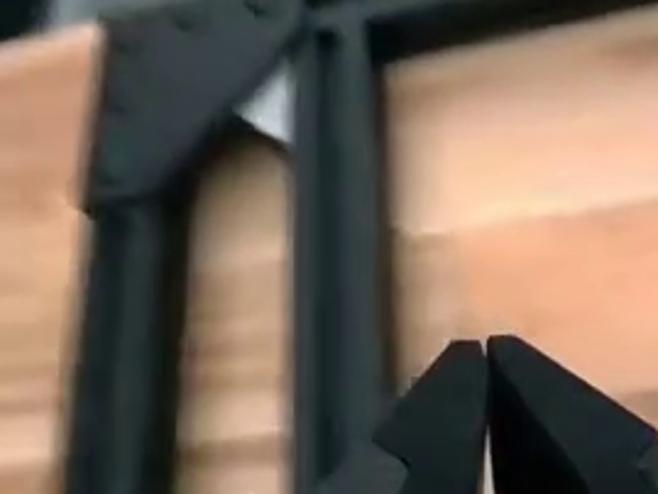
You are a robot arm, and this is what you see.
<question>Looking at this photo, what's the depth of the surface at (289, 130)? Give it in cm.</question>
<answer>21.1</answer>
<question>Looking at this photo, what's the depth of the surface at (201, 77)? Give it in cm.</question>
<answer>22.7</answer>
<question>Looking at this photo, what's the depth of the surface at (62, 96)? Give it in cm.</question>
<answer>26.6</answer>
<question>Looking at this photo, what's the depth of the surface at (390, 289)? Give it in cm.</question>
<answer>19.5</answer>
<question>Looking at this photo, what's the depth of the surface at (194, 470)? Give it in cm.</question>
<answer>19.6</answer>
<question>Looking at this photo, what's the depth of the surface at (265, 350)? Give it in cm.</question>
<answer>20.3</answer>
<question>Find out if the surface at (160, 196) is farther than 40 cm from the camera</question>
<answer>no</answer>
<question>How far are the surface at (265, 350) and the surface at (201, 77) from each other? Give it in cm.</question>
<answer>8.0</answer>
